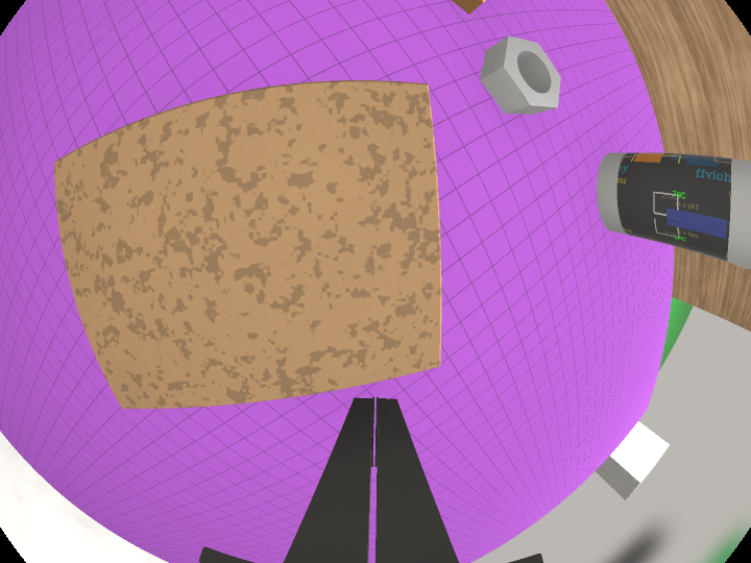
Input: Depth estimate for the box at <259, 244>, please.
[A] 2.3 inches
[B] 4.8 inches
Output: [A] 2.3 inches
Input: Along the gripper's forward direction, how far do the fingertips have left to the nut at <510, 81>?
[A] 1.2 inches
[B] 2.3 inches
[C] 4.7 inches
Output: [A] 1.2 inches
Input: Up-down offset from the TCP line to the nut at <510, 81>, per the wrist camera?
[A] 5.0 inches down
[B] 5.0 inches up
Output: [B] 5.0 inches up
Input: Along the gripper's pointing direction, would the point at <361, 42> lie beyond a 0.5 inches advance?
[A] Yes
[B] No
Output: [A] Yes
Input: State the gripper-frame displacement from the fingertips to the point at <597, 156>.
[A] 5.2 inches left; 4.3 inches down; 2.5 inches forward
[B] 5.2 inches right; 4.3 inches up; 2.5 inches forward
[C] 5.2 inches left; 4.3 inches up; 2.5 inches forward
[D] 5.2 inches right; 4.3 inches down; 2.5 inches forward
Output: [B] 5.2 inches right; 4.3 inches up; 2.5 inches forward
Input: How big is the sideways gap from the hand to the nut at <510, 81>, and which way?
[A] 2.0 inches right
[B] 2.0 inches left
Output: [A] 2.0 inches right
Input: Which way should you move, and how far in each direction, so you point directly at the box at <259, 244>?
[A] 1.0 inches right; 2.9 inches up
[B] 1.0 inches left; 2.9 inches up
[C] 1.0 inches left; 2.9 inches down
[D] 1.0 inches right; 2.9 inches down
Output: [B] 1.0 inches left; 2.9 inches up
